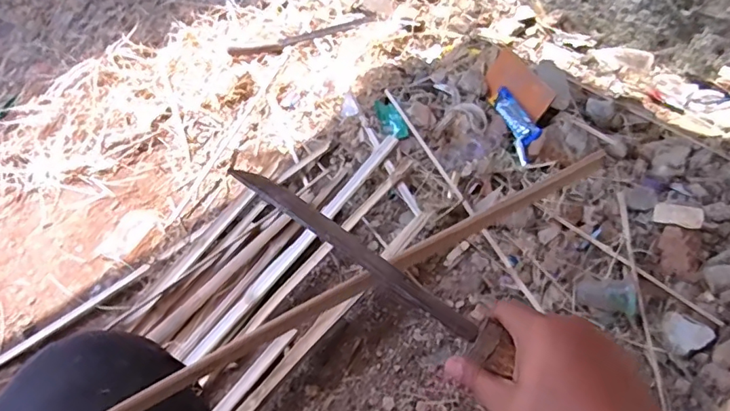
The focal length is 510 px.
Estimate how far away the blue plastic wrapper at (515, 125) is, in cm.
109.3
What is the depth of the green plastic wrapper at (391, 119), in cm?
114.9
